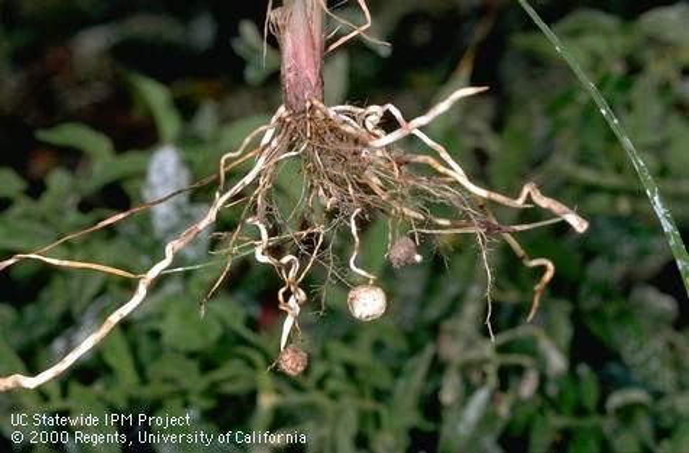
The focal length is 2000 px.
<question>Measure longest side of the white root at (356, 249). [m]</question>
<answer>0.017 metres</answer>
